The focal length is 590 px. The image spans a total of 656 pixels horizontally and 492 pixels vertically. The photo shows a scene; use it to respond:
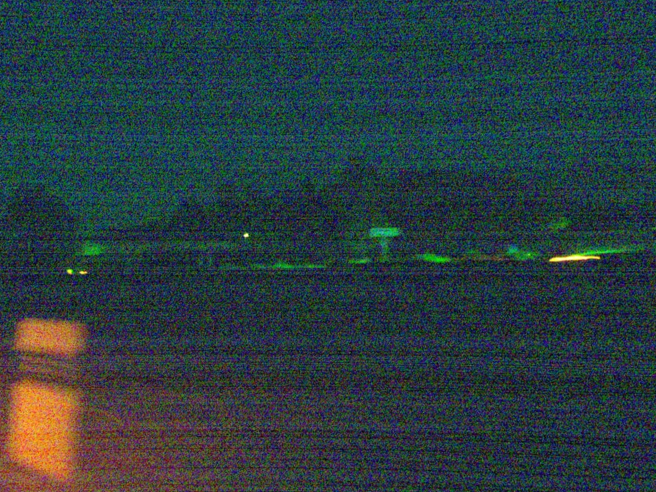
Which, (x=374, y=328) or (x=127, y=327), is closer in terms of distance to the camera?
(x=374, y=328)

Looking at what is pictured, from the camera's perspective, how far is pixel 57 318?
684 inches

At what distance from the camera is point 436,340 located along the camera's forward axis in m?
11.1

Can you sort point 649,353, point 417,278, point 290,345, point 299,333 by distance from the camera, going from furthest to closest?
point 417,278 > point 299,333 > point 290,345 > point 649,353

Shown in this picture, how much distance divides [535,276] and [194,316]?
809 inches

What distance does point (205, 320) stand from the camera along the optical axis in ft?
52.7

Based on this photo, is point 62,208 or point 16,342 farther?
point 62,208

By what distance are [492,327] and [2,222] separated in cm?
7459

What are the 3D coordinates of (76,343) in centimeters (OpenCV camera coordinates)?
(-493, 187, 1107)

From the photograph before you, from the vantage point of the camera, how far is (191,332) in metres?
13.1

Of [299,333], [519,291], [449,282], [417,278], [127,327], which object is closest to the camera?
[299,333]

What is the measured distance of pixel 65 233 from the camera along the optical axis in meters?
69.3

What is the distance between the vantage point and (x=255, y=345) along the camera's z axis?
1071cm

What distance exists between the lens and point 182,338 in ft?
38.8

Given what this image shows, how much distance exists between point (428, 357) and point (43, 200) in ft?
249

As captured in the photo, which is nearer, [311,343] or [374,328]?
[311,343]

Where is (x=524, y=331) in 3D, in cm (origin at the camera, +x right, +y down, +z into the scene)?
(376, 163, 1221)

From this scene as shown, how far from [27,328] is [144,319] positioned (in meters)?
3.57

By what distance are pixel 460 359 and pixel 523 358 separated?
2.95 feet

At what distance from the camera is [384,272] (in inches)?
1700

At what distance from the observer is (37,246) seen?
62.4m

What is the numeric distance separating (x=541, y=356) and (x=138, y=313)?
14.0 meters

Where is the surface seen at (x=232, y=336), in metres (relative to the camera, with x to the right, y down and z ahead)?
(-2.02, 1.85, 12.28)
